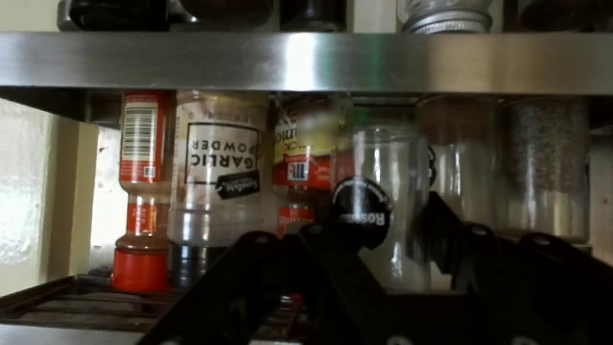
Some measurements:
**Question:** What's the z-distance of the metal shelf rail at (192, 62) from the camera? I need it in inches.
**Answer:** That's 5.8 in.

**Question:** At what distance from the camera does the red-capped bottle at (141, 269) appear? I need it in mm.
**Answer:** Depth: 179 mm.

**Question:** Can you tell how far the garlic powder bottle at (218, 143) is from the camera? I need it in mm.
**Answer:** Close to 156 mm.

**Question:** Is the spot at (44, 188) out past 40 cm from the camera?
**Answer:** no

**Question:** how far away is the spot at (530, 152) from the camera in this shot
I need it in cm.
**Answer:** Close to 18.0 cm.

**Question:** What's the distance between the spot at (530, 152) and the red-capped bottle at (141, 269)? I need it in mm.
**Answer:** That's roughly 207 mm.

